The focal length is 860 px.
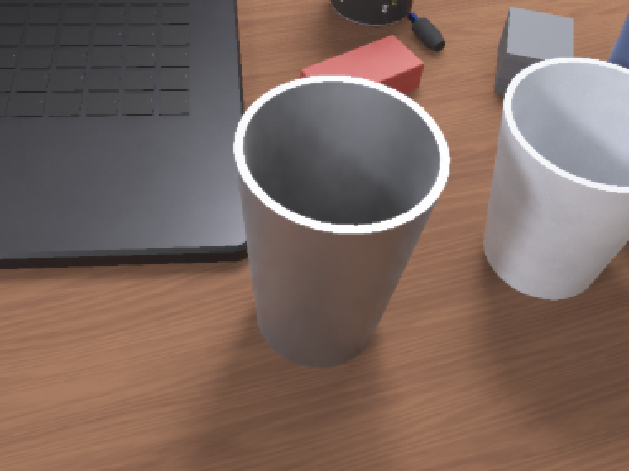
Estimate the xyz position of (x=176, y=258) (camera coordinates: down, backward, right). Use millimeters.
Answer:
(10, -401, -64)

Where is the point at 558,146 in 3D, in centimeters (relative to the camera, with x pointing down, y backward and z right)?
(-4.3, -41.3, 11.7)

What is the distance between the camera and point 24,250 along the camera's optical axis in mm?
389

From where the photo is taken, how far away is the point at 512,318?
0.404m

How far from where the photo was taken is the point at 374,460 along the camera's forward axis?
0.357 meters

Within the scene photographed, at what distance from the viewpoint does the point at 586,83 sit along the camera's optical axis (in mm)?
387

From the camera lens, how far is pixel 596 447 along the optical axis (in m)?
0.369

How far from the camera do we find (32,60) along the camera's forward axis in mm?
465

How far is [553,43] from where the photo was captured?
0.482 m

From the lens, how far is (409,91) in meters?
0.492
